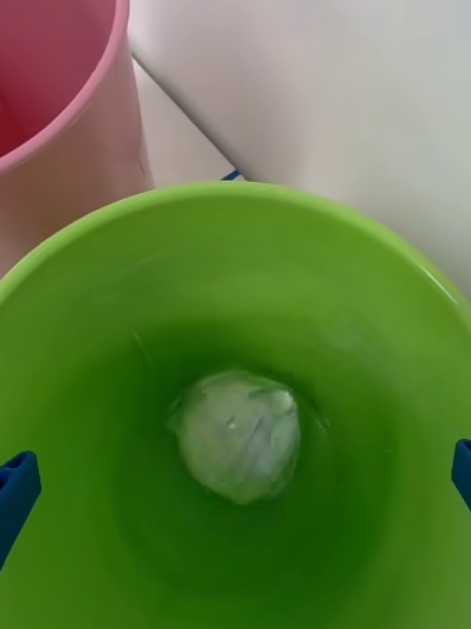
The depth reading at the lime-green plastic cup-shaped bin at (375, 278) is 7 inches.
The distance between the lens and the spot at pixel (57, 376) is 8 inches.
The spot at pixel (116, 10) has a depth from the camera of 8 inches.
